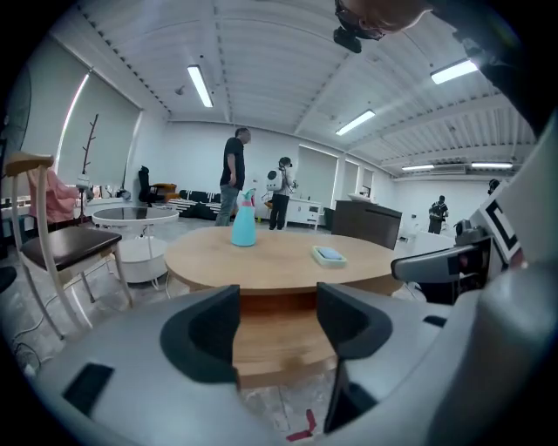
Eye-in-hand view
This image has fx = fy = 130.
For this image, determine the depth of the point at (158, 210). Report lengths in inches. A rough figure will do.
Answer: 34 in.
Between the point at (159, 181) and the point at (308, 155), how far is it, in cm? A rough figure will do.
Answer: 434 cm.
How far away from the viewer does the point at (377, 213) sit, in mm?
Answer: 1165 mm.
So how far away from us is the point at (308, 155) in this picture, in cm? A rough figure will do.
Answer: 367 cm.
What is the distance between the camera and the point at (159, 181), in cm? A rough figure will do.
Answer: 274 cm.
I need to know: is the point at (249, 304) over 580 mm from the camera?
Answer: No.
